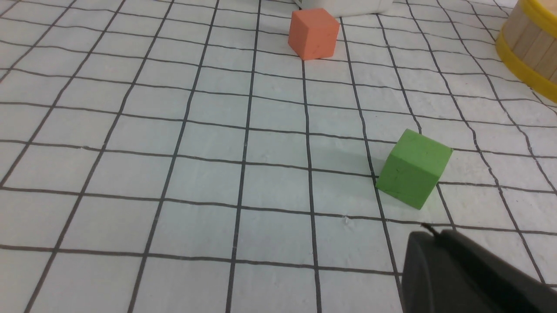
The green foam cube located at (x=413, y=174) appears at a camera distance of 25.6cm.
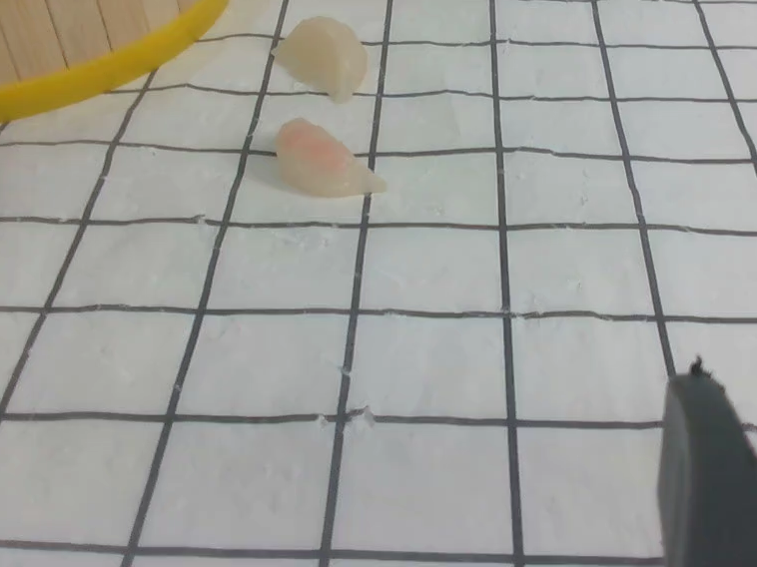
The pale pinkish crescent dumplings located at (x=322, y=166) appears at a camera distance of 31.4cm.
